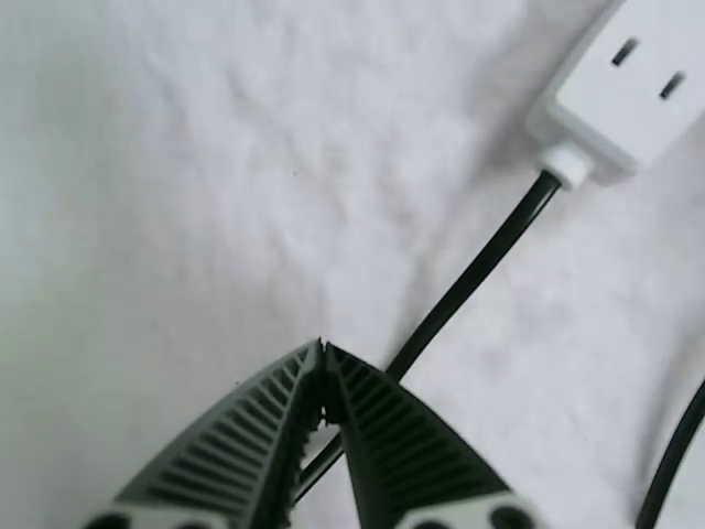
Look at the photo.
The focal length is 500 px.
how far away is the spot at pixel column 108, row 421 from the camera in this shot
~16.6 cm
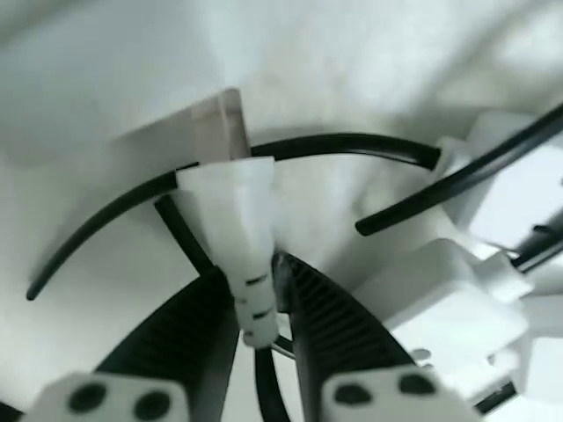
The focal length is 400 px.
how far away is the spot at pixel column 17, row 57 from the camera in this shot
~7.7 cm
